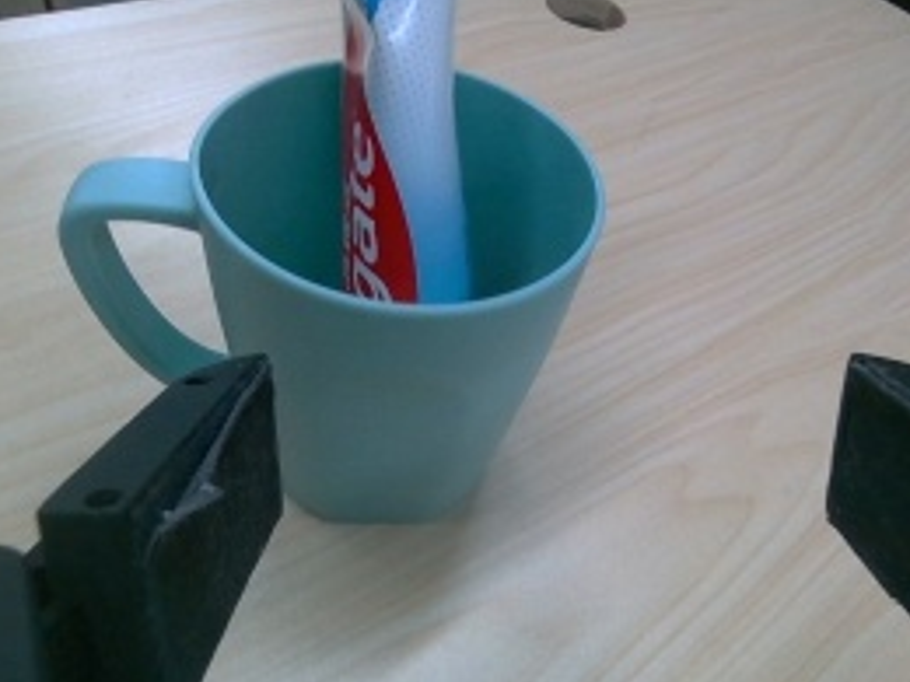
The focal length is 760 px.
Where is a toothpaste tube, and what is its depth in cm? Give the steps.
Position in the image: (400, 232)
Edge pixels: (343, 117), (451, 116)
Span in pixels = √((451 − 343)² + (117 − 116)²) = 108 px
Actual span ≈ 2.3 cm
Depth = focal length × actual span ÷ span in pixels = 760 × 2.3 ÷ 108 = 16.2 cm
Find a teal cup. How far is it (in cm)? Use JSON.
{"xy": [404, 375], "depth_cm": 15.2}
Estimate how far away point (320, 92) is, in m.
0.183
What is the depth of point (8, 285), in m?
0.250
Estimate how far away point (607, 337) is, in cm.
28.2
